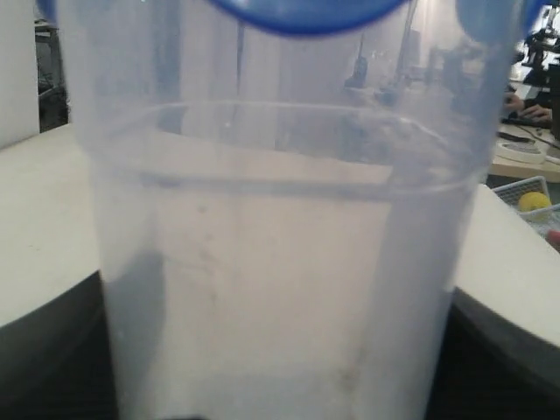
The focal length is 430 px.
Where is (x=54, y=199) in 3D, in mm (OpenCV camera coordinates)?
(-227, 9, 442)

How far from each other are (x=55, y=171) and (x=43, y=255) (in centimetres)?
20.0

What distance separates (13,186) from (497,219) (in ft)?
1.83

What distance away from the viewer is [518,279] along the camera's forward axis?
1.317 feet

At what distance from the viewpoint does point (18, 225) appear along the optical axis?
0.38 m

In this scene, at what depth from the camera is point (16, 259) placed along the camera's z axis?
334 millimetres

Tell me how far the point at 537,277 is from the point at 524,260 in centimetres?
3.2

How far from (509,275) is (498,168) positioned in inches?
21.61

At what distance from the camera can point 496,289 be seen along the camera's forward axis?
378mm

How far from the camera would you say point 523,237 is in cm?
49.6

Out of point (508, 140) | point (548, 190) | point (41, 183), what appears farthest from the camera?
point (508, 140)

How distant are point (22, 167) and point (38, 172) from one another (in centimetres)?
2.7

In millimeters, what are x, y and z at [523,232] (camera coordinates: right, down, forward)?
(288, 49, 510)

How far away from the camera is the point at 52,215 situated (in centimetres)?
40.7

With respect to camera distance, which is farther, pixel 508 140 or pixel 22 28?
pixel 508 140

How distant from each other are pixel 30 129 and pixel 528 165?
0.92 meters

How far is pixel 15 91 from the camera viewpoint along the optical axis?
0.56m

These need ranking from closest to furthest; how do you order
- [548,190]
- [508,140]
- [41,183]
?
[41,183], [548,190], [508,140]

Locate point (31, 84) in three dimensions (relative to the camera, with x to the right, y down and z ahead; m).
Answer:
(-0.333, -0.143, 0.587)

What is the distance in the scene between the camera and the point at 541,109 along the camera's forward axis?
1568mm

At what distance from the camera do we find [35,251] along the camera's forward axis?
34.7 cm

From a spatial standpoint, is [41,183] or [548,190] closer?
[41,183]
